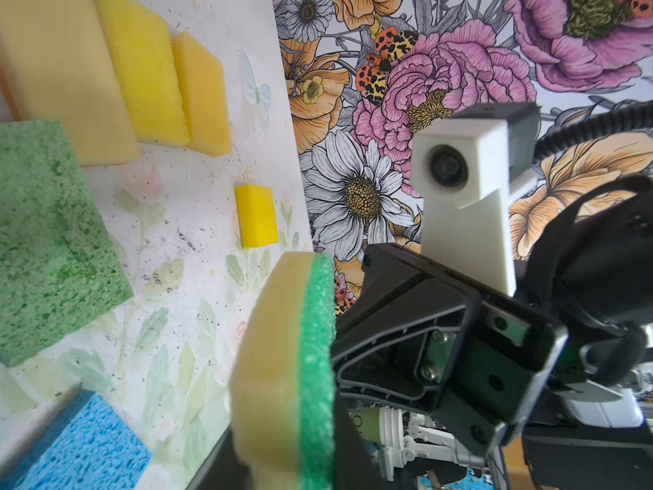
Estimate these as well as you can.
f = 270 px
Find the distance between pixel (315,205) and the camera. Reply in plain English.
Estimated at 29.8 inches.
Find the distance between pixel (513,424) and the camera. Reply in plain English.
Estimated at 5.6 inches.
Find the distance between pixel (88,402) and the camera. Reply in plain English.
Estimated at 6.6 inches.
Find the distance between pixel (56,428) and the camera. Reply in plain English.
Estimated at 6.1 inches.
